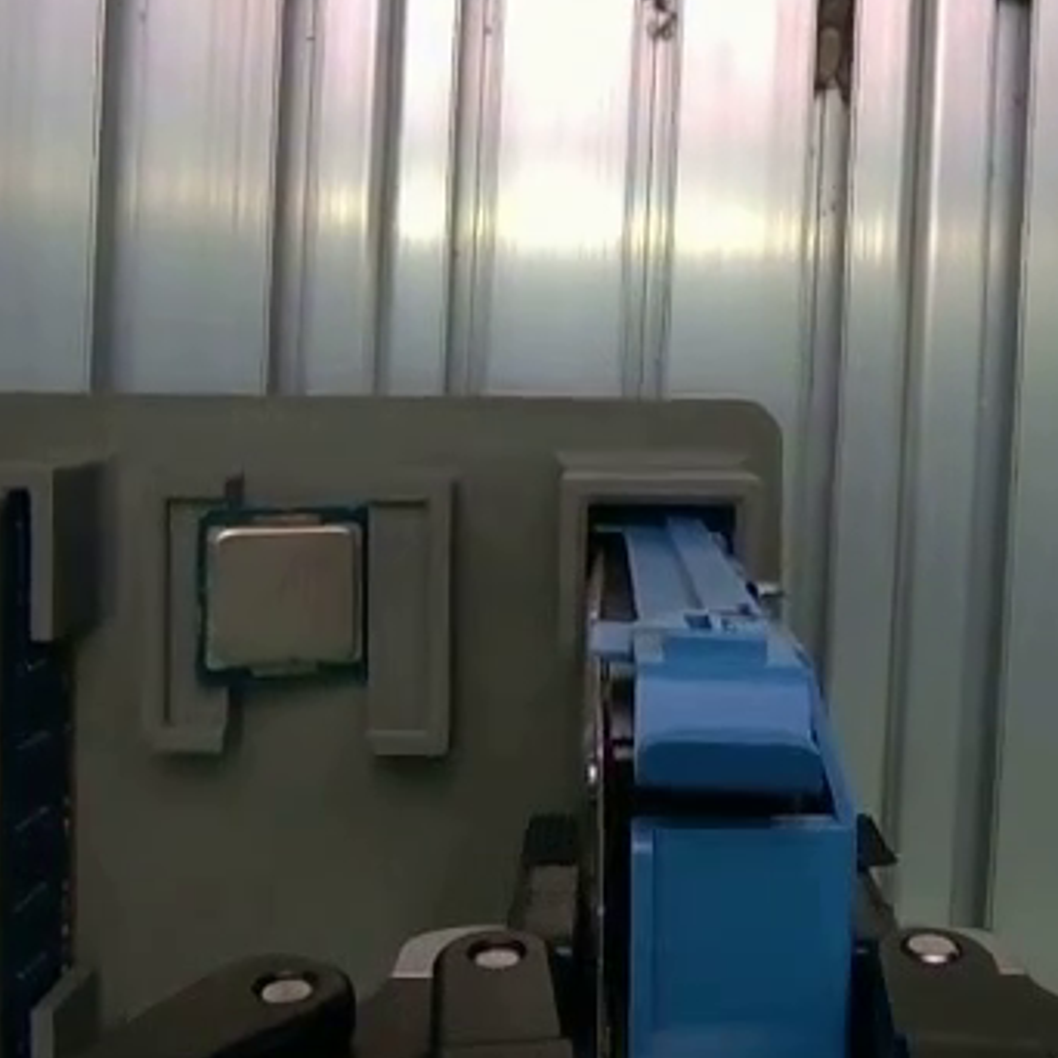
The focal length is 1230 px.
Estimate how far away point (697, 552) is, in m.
0.202
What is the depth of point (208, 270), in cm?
27.6
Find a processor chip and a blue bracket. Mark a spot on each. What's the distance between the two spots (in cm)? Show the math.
Processor chip: pixel (286, 592), depth ≈ 25.7 cm
Blue bracket: pixel (737, 945), depth ≈ 11.5 cm
Offset in the image plane ≈ 8.1 cm
Depth offset = 25.7 - 11.5 = 14.2 cm
Distance = sqrt(offset in the image plane^2 + depth offset^2) = sqrt(8.1^2 + 14.2^2) = 16.3 cm
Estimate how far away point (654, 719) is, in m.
0.121
